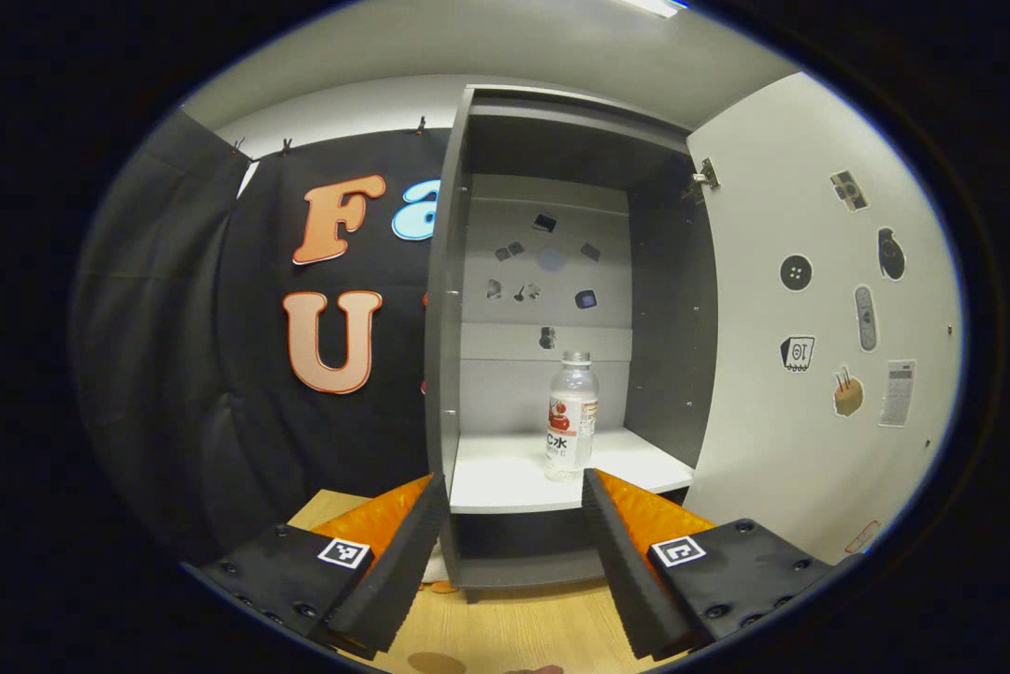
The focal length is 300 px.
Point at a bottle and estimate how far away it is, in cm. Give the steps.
Pixel: (574, 382)
Opposite edges: (548, 414), (595, 417)
Size in pixels = sqrt((595 - 548)^2 + (417 - 414)^2) = 47 px
Physical size: about 6.2 cm
Depth = focal length * physical size / size in pixels = 300 * 6.2 / 47 = 39.6 cm
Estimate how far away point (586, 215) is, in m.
0.607
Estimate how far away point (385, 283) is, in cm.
72.6
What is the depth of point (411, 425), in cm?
73.3
